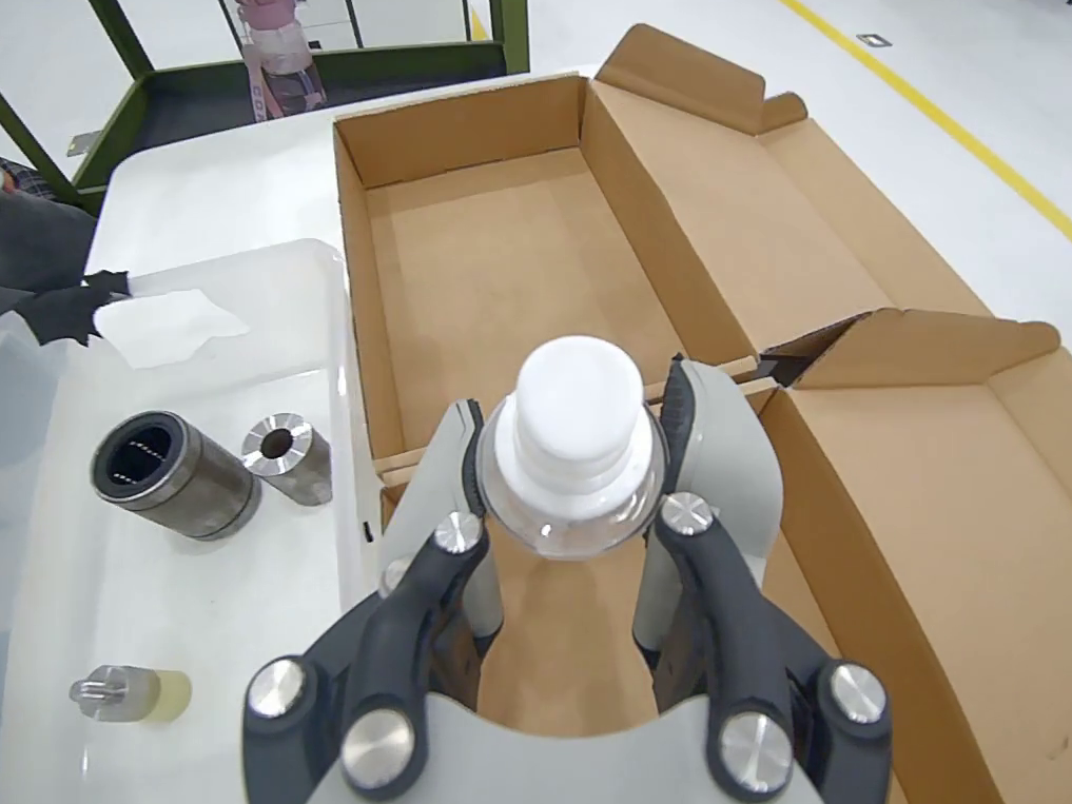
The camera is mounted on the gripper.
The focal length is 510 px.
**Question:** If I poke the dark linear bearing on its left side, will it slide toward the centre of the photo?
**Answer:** yes

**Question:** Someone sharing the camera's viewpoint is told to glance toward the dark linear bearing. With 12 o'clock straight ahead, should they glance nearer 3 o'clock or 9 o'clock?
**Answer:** 9 o'clock

